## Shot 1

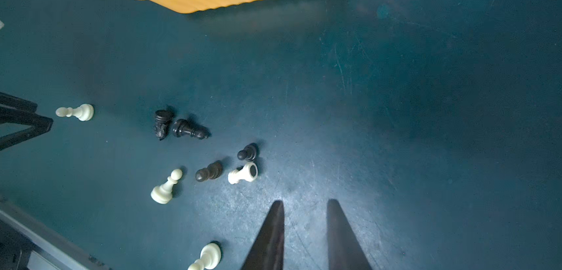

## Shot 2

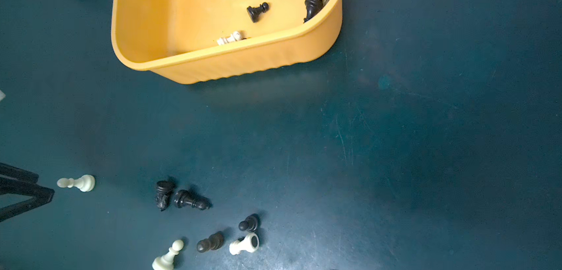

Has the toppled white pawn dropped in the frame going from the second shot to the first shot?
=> no
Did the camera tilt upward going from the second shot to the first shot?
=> no
